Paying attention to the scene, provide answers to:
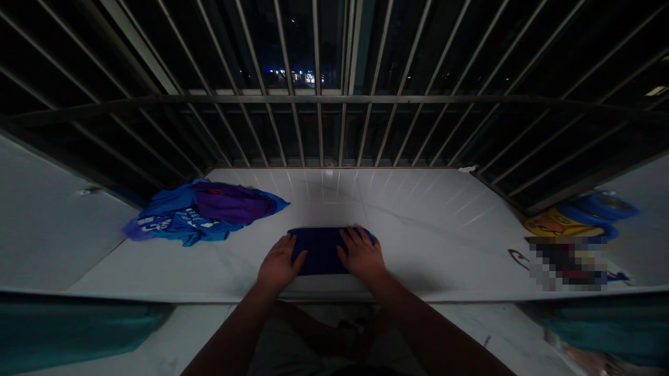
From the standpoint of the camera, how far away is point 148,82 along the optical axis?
1.796ft

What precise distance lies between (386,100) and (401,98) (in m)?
0.058

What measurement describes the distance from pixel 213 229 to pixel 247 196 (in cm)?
17.7

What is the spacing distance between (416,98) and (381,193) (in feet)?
2.193

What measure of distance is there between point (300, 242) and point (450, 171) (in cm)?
93.1

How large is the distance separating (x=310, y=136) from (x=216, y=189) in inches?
22.45

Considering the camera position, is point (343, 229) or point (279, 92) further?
point (279, 92)

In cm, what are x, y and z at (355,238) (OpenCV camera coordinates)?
(7.9, 22.5, 49.9)

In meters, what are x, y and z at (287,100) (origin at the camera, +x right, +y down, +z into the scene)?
(-0.159, -0.411, 0.610)

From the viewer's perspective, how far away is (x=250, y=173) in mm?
988

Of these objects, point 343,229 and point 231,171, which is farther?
point 231,171

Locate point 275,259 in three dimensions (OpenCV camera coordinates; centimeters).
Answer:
(-14.6, 27.6, 43.8)

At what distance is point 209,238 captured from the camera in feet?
1.801

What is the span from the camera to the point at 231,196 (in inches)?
23.59

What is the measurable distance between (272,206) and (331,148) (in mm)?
522

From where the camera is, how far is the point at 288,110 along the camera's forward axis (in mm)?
735

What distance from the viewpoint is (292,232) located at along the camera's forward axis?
1.830 feet

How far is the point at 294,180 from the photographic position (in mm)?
1021

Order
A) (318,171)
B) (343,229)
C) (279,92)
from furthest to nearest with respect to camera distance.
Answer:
(318,171) > (279,92) > (343,229)

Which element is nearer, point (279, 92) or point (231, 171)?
point (279, 92)

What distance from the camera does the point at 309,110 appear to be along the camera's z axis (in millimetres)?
755

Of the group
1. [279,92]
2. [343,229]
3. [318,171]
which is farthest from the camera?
[318,171]

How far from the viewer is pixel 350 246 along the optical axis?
477mm
